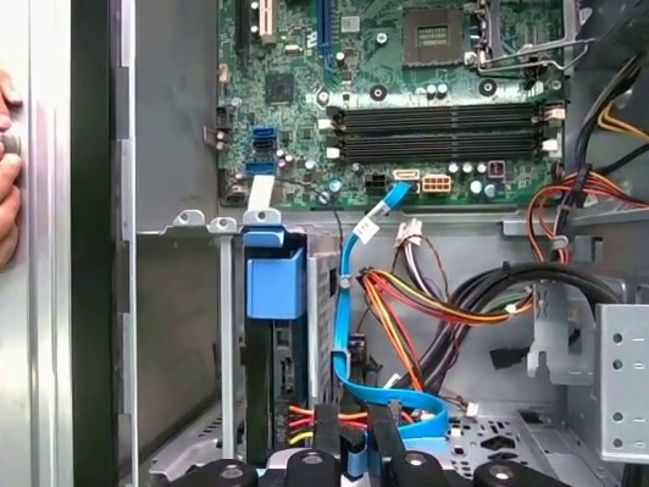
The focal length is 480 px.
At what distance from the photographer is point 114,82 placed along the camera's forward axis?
8.18 inches

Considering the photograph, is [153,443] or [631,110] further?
[631,110]

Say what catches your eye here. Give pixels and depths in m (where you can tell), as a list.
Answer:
- blue cable [343,322]
- disk [273,346]: 0.214 m

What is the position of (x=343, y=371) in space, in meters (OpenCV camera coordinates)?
(0.011, 0.072, 0.271)

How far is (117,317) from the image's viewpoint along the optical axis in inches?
8.23

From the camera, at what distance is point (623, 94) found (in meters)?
0.318

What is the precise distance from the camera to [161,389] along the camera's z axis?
0.271 m

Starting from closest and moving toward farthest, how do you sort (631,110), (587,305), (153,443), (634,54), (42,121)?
1. (153,443)
2. (587,305)
3. (634,54)
4. (631,110)
5. (42,121)

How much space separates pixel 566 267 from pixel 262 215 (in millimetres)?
169

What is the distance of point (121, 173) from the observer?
21.1 cm

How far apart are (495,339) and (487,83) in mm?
179

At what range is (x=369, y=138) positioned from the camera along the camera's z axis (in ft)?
1.102

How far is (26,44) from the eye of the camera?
40.7 centimetres

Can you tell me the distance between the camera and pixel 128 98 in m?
0.209

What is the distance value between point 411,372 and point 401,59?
213mm

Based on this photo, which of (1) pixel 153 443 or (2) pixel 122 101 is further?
(1) pixel 153 443

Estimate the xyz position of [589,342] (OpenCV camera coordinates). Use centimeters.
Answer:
(15.4, 5.7, 27.9)

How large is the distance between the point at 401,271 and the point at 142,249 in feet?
0.581
